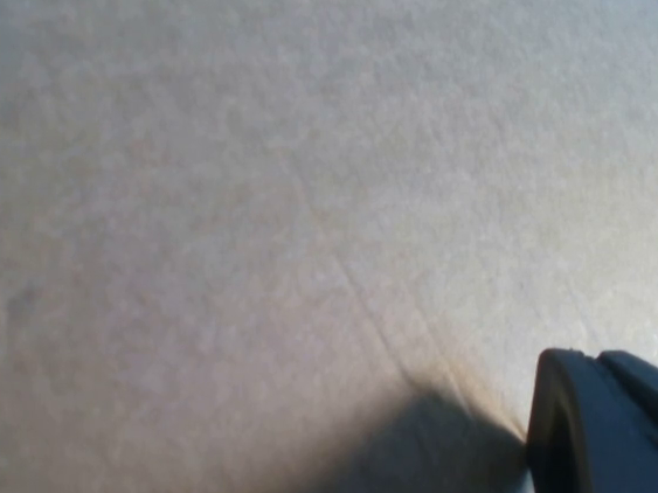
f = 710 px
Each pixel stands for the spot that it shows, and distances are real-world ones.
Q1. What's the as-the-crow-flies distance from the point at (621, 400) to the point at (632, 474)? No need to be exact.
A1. I get 20 mm.

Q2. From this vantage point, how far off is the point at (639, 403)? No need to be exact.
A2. I'd estimate 99 mm.

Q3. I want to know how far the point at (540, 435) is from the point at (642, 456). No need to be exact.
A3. 21 mm

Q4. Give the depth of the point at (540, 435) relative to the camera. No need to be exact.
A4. About 105 mm.

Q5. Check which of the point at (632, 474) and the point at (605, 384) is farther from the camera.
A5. The point at (605, 384) is deeper.

